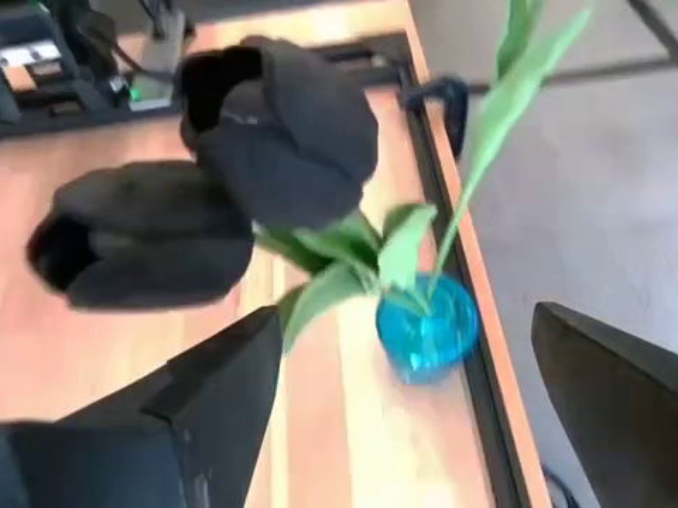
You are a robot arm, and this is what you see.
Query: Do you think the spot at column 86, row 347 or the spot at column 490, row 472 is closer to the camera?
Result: spot at column 490, row 472
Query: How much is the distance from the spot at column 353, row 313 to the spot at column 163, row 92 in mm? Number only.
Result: 391
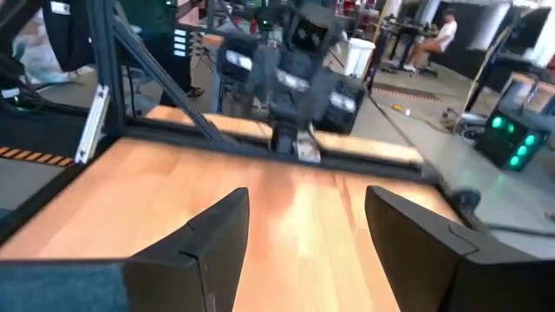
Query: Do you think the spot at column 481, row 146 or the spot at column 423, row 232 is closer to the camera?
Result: spot at column 423, row 232
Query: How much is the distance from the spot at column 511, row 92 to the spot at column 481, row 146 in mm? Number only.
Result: 794
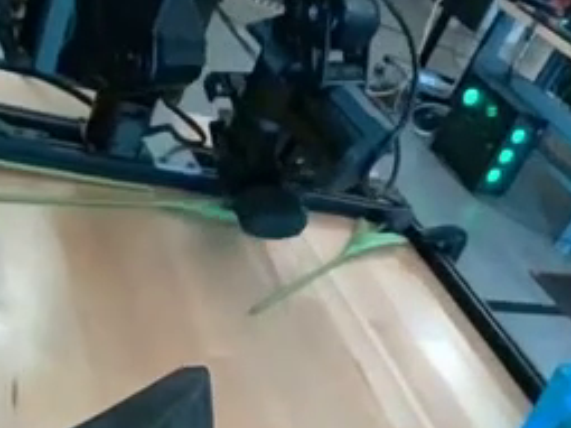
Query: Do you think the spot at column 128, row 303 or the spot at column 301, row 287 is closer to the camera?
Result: spot at column 128, row 303
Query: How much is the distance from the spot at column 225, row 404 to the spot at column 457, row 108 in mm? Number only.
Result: 3738
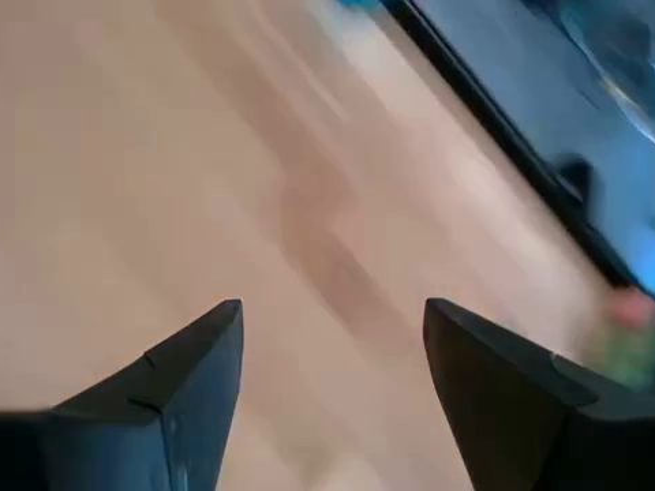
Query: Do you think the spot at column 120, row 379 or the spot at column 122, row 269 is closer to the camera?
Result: spot at column 120, row 379
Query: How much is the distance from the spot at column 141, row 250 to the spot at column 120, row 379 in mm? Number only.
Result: 230
